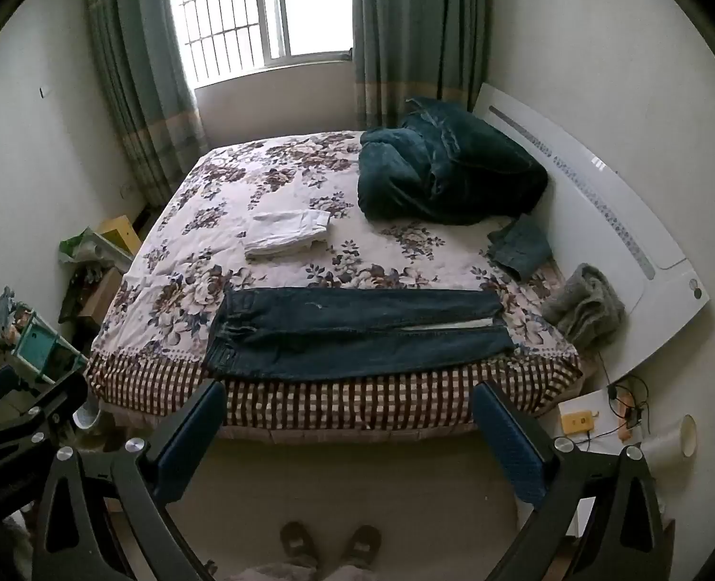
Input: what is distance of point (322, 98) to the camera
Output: 175.4 cm
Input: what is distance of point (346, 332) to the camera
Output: 78.9 cm
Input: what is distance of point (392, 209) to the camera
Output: 108.7 cm
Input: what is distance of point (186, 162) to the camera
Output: 186.1 cm
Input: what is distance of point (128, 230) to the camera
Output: 153.7 cm
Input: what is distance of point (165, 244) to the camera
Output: 109.3 cm
